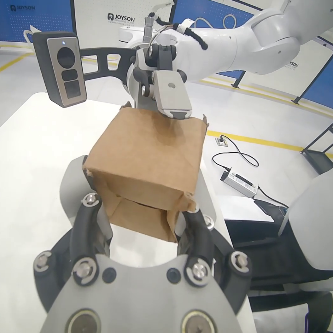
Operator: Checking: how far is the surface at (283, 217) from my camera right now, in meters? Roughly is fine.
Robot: 0.75 m
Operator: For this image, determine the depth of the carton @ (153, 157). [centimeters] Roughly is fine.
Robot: 11 cm
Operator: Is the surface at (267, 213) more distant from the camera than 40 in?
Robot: no
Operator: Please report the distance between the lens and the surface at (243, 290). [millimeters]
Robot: 67 mm
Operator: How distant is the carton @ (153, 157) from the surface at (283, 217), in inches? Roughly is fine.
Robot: 35 in
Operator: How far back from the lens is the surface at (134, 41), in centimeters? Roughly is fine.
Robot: 21 cm
